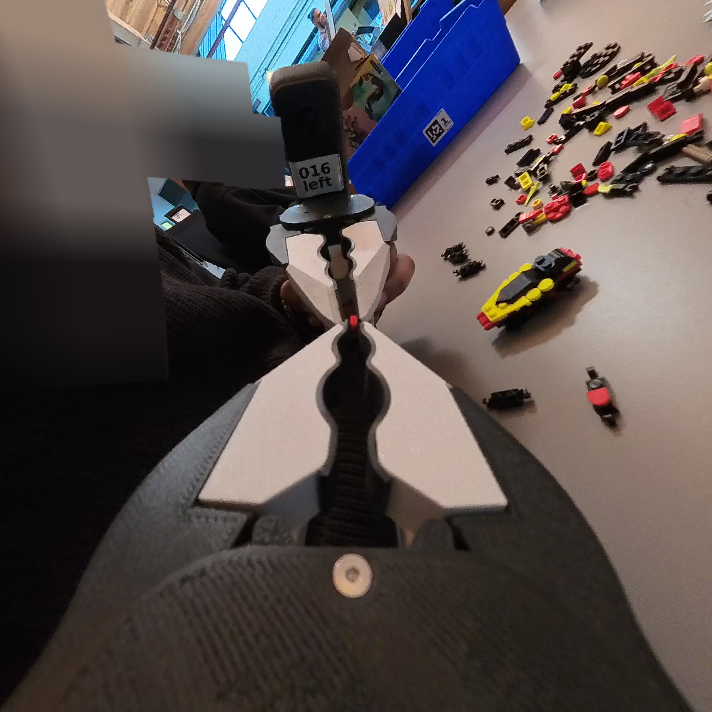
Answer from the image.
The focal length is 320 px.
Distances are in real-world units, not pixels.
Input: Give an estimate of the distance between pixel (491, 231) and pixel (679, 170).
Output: About 0.13 metres.
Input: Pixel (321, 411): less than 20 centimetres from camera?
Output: Yes.
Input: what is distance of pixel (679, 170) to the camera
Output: About 0.18 metres.
